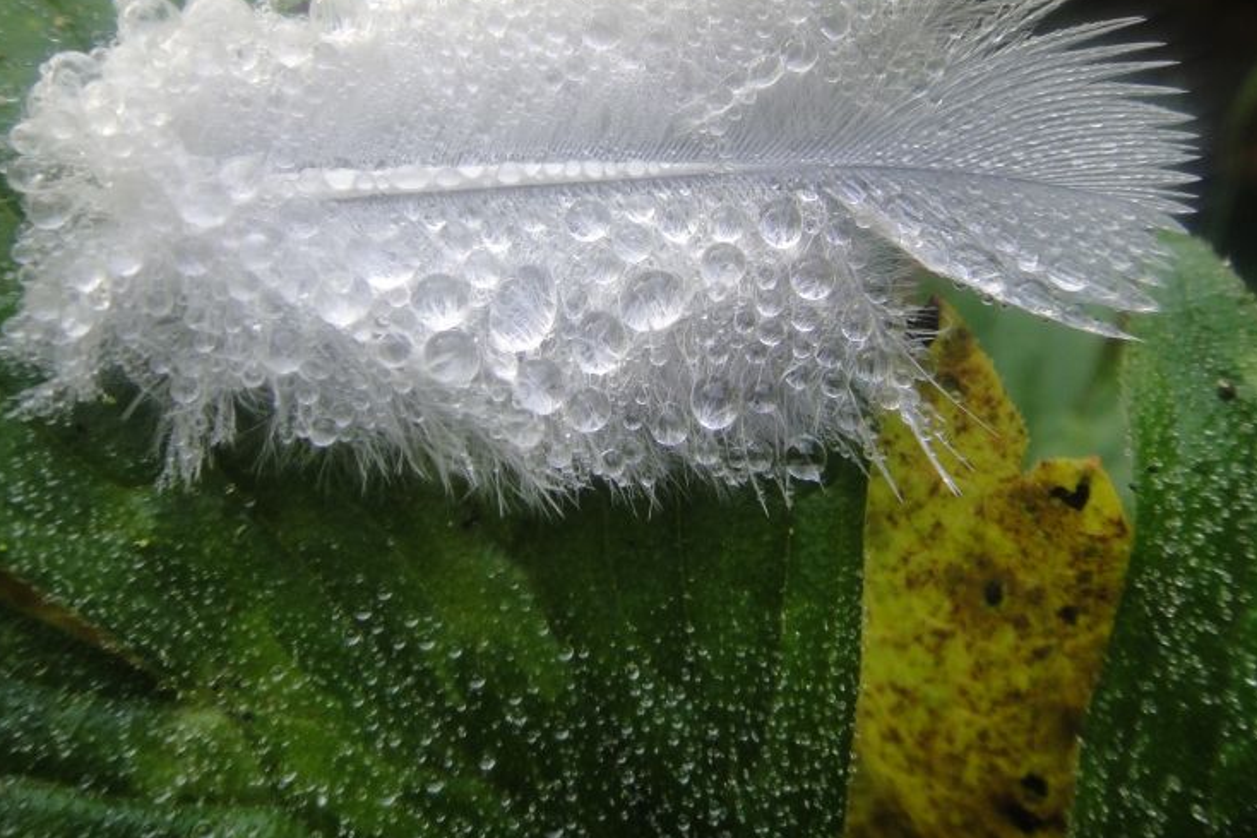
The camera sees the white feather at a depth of 74 millimeters.
